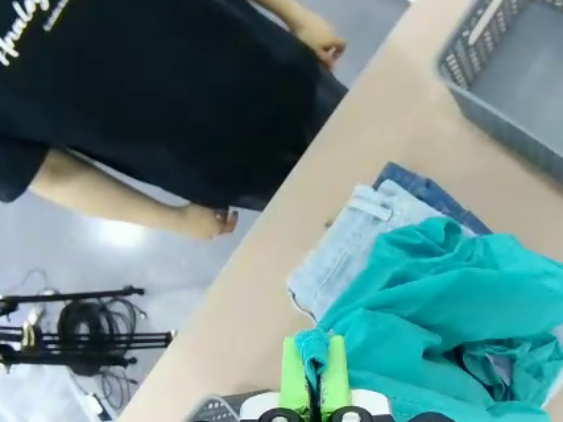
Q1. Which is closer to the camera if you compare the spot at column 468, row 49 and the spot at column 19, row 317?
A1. The spot at column 468, row 49.

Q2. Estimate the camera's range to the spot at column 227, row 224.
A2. About 851 mm.

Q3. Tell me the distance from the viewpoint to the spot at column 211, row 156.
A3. About 693 mm.

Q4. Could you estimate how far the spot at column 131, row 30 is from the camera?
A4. About 503 mm.

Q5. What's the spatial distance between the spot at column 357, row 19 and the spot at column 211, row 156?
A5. About 1212 mm.

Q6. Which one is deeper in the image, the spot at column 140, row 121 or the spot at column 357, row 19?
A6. The spot at column 357, row 19.

